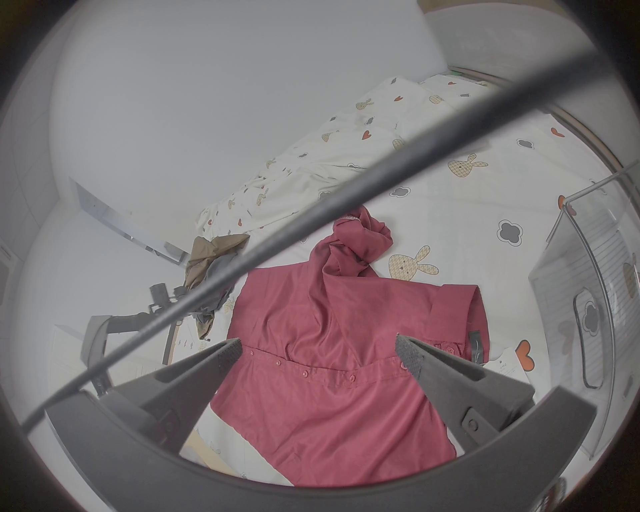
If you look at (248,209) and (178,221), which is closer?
(248,209)

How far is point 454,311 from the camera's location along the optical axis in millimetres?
178

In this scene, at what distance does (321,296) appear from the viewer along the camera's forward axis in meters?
0.33

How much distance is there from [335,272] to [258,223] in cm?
57.5

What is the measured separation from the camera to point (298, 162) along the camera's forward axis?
2.275 ft

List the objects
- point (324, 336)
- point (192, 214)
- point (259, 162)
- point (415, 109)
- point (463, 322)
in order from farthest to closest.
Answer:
point (192, 214)
point (259, 162)
point (415, 109)
point (324, 336)
point (463, 322)

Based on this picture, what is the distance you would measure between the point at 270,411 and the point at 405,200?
53.3cm

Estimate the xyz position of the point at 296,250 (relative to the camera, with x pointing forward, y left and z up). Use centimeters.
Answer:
(48.4, 6.4, 1.8)

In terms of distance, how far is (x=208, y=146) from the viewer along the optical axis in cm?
86.5

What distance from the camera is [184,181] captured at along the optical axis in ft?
3.51

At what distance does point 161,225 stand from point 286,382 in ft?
7.19

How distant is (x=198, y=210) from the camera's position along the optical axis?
1.34 metres

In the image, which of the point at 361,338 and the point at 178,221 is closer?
the point at 361,338

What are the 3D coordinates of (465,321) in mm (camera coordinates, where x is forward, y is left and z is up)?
(167, -181, -80)

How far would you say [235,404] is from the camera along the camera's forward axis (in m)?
0.34

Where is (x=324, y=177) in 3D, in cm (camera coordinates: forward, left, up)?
(48.7, -1.5, 23.4)

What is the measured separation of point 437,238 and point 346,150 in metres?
0.37

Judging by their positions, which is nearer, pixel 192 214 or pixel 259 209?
pixel 259 209

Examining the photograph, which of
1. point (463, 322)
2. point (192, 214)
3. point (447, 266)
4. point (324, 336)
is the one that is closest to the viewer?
point (463, 322)

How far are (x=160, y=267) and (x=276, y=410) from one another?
3.51m

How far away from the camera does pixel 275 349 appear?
35.4 cm

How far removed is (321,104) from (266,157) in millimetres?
448

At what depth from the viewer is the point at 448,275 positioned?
0.23 meters
